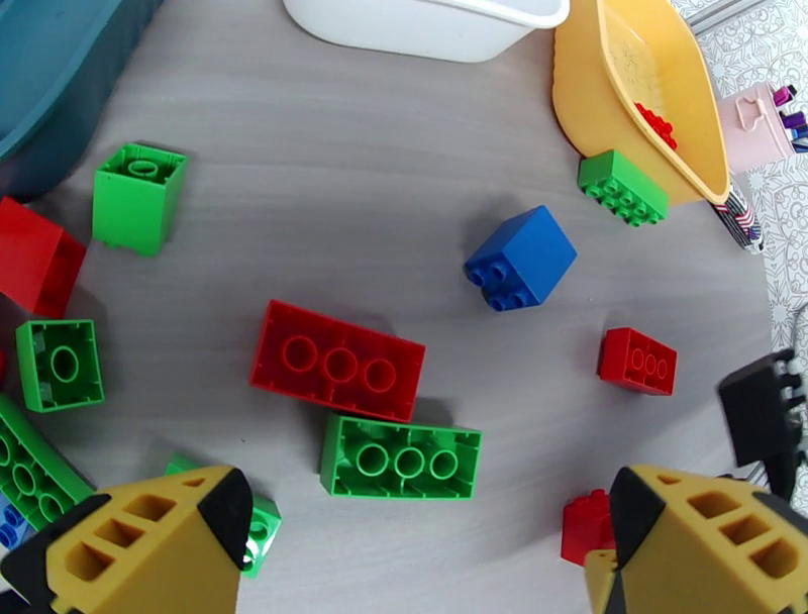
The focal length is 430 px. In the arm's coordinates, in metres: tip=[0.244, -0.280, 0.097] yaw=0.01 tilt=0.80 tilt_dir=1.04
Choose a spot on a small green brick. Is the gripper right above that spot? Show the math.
Small green brick: pixel (610, 178)
Where the gripper would land: (333, 457)
Error right in the picture ≈ 0.161 m
Error up in the picture ≈ 0.146 m
Picture right, in the arm's axes = (cos(yaw), sin(yaw)) = (cos(0.01), sin(0.01)) = (1.000, 0.010)
Picture up, in the arm's axes = (-sin(yaw), cos(yaw)) = (-0.010, 1.000)
Move = error right × picture right + error up × picture up = 0.161 × (1.000, 0.010) + 0.146 × (-0.010, 1.000) = (0.160, 0.148) m
Target = tip + move = (0.244, -0.280) + (0.160, 0.148) = (0.404, -0.132) m
Distance to move = √(0.160² + 0.148²) = 0.218 m
Lined up (within 0.02 m)? 0.218 ≥ 0.02, so no
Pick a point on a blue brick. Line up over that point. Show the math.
Blue brick: pixel (523, 261)
Where the gripper would land: (333, 457)
Error right in the picture ≈ 0.082 m
Error up in the picture ≈ 0.082 m
Picture right, in the arm's axes = (cos(yaw), sin(yaw)) = (cos(0.01), sin(0.01)) = (1.000, 0.010)
Picture up, in the arm's axes = (-sin(yaw), cos(yaw)) = (-0.010, 1.000)
Move = error right × picture right + error up × picture up = 0.082 × (1.000, 0.010) + 0.082 × (-0.010, 1.000) = (0.081, 0.083) m
Target = tip + move = (0.244, -0.280) + (0.081, 0.083) = (0.325, -0.197) m
Distance to move = √(0.081² + 0.083²) = 0.116 m
Lined up to begin with (within 0.02 m)? 0.116 ≥ 0.02, so no
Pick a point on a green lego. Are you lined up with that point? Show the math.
Green lego: pixel (138, 184)
Where the gripper would land: (333, 457)
Error right in the picture ≈ -0.080 m
Error up in the picture ≈ 0.092 m
Picture right, in the arm's axes = (cos(yaw), sin(yaw)) = (cos(0.01), sin(0.01)) = (1.000, 0.010)
Picture up, in the arm's axes = (-sin(yaw), cos(yaw)) = (-0.010, 1.000)
Move = error right × picture right + error up × picture up = -0.080 × (1.000, 0.010) + 0.092 × (-0.010, 1.000) = (-0.081, 0.091) m
Target = tip + move = (0.244, -0.280) + (-0.081, 0.091) = (0.163, -0.189) m
Distance to move = √((-0.081)² + 0.091²) = 0.122 m
Lined up (within 0.02 m)? 0.122 ≥ 0.02, so no
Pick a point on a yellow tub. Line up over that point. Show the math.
Yellow tub: pixel (624, 52)
Where the gripper would land: (333, 457)
Error right in the picture ≈ 0.259 m
Error up in the picture ≈ 0.324 m
Picture right, in the arm's axes = (cos(yaw), sin(yaw)) = (cos(0.01), sin(0.01)) = (1.000, 0.010)
Picture up, in the arm's axes = (-sin(yaw), cos(yaw)) = (-0.010, 1.000)
Move = error right × picture right + error up × picture up = 0.259 × (1.000, 0.010) + 0.324 × (-0.010, 1.000) = (0.256, 0.327) m
Target = tip + move = (0.244, -0.280) + (0.256, 0.327) = (0.500, 0.047) m
Distance to move = √(0.256² + 0.327²) = 0.415 m
Lined up to begin with (within 0.02 m)? 0.415 ≥ 0.02, so no
